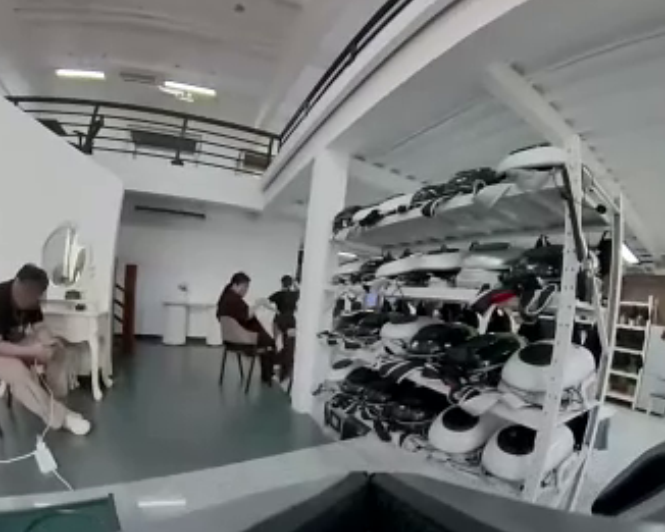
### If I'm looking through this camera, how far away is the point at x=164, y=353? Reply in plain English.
Estimated at 4.475 meters.

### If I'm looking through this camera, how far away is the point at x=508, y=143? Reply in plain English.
Estimated at 2.589 meters.

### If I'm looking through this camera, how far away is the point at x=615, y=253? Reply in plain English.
Estimated at 1.125 meters.

